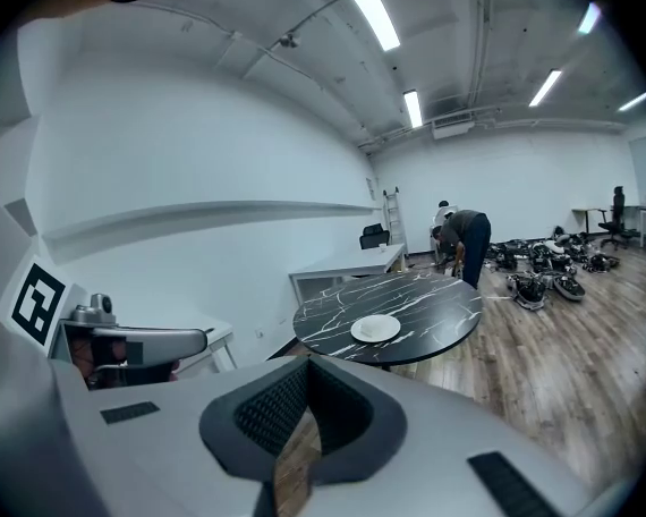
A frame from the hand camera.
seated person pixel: No seated person in this image.
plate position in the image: (374,328)
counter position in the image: (425,296)
